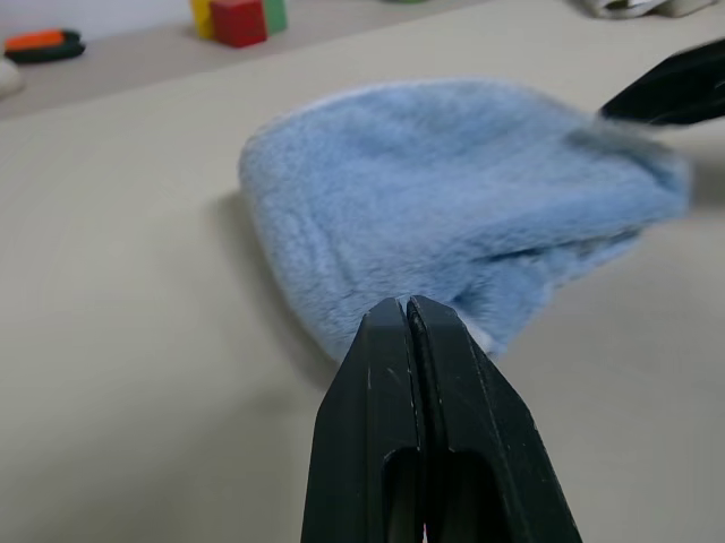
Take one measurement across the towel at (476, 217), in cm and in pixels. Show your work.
Physical size: about 16.6 cm
Edges: (255, 224), (683, 211)
Size in pixels = sqrt((683 - 255)^2 + (224 - 211)^2) = 428 px
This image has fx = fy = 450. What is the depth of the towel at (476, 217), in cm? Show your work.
Distance from the camera = focal length * physical size / size in pixels = 450 * 16.6 / 428 = 17.5 cm
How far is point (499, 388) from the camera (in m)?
0.068
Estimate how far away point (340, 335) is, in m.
0.133
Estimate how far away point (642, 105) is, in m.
0.203
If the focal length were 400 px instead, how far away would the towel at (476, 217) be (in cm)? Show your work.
Distance from the camera = focal length * physical size / size in pixels = 400 * 16.6 / 428 = 15.5 cm
